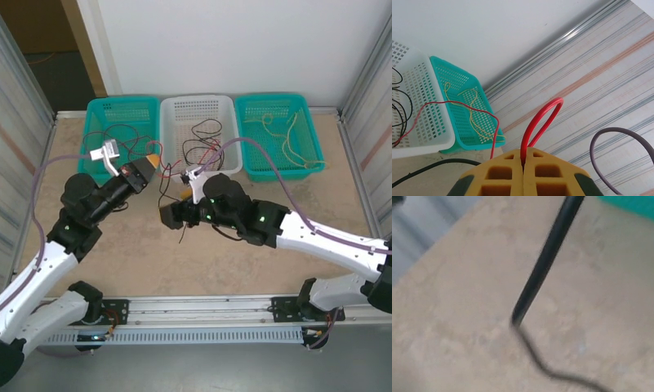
<question>Not the pixel distance, the real one: how far is point [544, 240] from point [554, 331]? Round it. Spell it out.</question>
<answer>Fifteen centimetres</answer>
<question>I'd like the distance from the camera to point [544, 240]. Round it. Spell it out.</question>
<answer>Fifty-one centimetres</answer>
<question>Quick check: how far is point [428, 380] from point [488, 282]? Round it. Spell it out.</question>
<answer>Fifteen centimetres</answer>
<question>Which is nearest the camera out of point [426, 350] and point [554, 331]?</question>
<answer>Point [554, 331]</answer>
<question>Is point [428, 380] more than 28 centimetres from where the picture was taken? True or false?</question>
<answer>True</answer>
